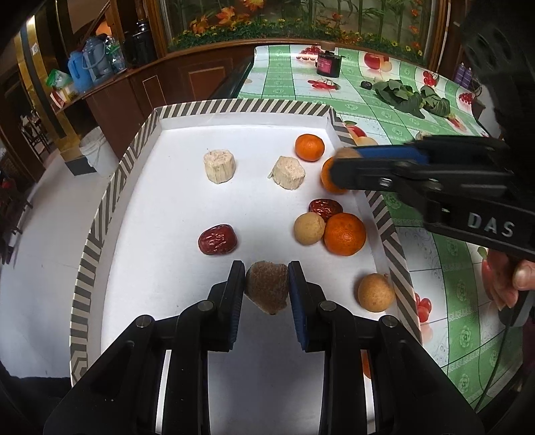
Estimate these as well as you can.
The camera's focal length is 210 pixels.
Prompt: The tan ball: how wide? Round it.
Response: 2cm.

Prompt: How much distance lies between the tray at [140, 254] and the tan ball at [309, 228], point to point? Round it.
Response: 13cm.

